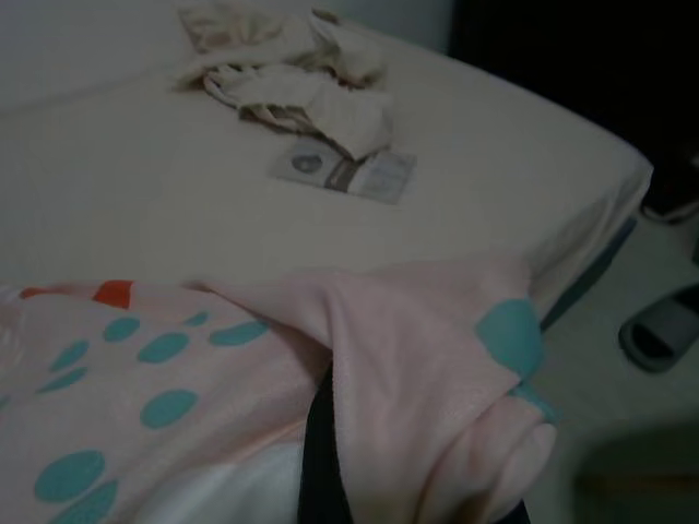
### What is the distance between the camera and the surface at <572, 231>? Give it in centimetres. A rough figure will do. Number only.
70

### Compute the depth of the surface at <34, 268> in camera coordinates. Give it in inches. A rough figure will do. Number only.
22

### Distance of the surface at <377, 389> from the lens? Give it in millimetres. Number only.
104

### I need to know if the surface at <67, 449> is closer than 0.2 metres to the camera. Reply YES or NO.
YES

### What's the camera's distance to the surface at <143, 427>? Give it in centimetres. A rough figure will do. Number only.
13

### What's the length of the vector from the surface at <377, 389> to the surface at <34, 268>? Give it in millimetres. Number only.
612

